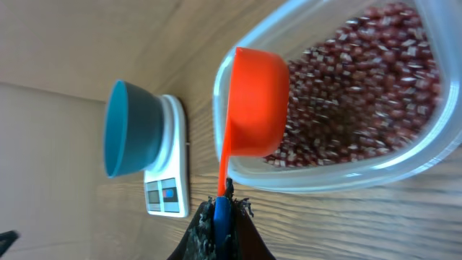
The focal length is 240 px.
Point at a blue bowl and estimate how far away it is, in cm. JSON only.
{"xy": [133, 127], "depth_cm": 34.1}
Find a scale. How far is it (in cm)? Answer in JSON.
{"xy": [166, 176], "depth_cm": 40.0}
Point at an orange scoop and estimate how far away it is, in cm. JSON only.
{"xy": [258, 84], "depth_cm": 10.9}
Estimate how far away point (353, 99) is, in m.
0.16
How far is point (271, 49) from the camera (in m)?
0.18
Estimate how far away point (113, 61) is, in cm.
74.5
